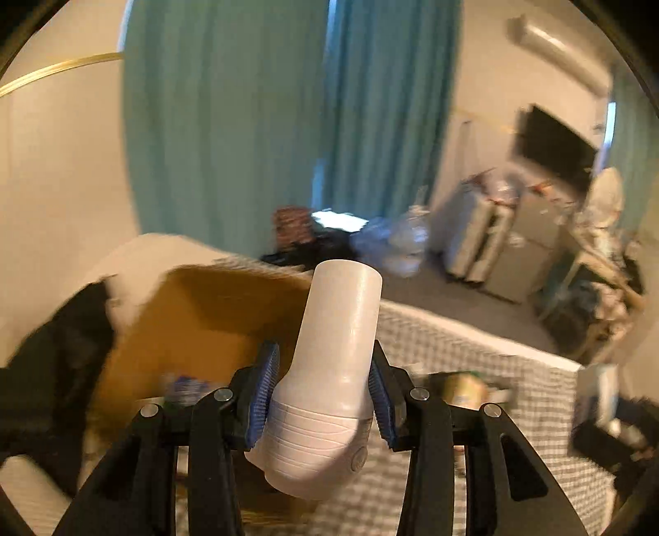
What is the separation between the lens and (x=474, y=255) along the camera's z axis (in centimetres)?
141.3

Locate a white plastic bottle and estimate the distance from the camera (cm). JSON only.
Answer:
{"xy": [330, 371], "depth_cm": 8.3}

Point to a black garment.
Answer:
[50,371]

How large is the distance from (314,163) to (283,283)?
1.738 meters

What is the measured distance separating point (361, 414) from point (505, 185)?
1.706m

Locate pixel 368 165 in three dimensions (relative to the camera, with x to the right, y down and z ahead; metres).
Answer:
(0.375, -0.891, 1.778)

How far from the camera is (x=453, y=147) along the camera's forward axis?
1.408 metres

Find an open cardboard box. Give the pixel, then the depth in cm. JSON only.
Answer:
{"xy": [214, 322], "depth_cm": 38.5}

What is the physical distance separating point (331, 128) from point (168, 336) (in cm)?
185.6

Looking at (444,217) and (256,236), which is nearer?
(256,236)

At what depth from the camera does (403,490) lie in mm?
233

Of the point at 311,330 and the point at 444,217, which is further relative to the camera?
the point at 444,217

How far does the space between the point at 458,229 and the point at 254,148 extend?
1.366 metres

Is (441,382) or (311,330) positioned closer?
(311,330)

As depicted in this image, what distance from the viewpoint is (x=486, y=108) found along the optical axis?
113.1cm

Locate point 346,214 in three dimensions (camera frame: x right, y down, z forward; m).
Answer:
(0.223, -0.572, 2.106)

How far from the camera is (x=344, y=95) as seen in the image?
1.490 m

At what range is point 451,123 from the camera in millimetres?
1314

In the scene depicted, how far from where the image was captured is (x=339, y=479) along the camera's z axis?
0.234 ft

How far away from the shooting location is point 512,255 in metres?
1.274
